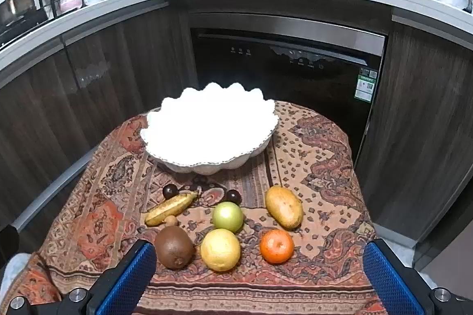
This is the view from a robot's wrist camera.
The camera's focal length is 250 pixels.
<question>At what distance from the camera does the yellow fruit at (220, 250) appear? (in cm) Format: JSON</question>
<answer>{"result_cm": 31}</answer>
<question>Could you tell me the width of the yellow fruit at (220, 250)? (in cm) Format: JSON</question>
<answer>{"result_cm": 5}</answer>
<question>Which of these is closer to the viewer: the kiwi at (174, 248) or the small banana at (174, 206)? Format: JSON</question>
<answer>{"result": "kiwi"}</answer>
